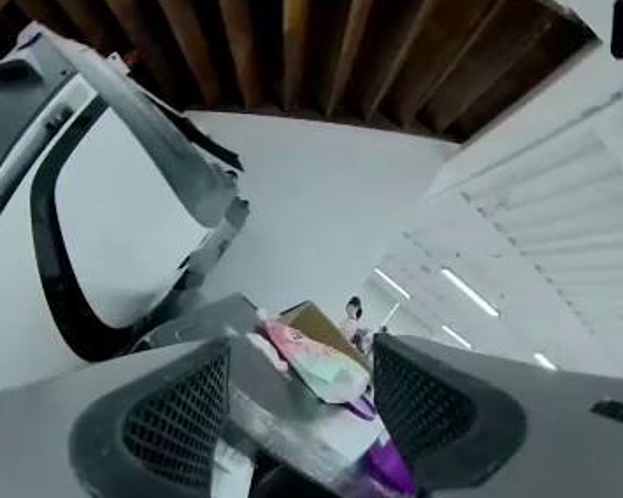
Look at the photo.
Which is nearer in depth, the spot at pixel (539,305) or the spot at pixel (329,51)? Answer in a sentence.
When the spot at pixel (539,305) and the spot at pixel (329,51) are compared by distance to the camera, the closer is the spot at pixel (329,51).
The spot at pixel (69,67) — depth? Answer in a sentence.
From the viewpoint of this photo, the spot at pixel (69,67) is 318 mm away.
Using depth, how far is the spot at pixel (329,51) from the spot at pixel (539,305)? Answer in a sentence.
The spot at pixel (329,51) and the spot at pixel (539,305) sit about 3587 mm from each other.
which is nearer, the spot at pixel (427,21) or the spot at pixel (469,291)
Answer in a sentence.
Between the spot at pixel (469,291) and the spot at pixel (427,21), the nearer to the camera turns out to be the spot at pixel (427,21).
Estimate how far from the lens the spot at pixel (401,163) is. Answer in a sentence.
Measured from the camera, the spot at pixel (401,163) is 1699 mm away.
what is distance of the spot at pixel (411,372) to the camera
Answer in a sentence.
In this image, the depth of the spot at pixel (411,372) is roughly 78 mm.
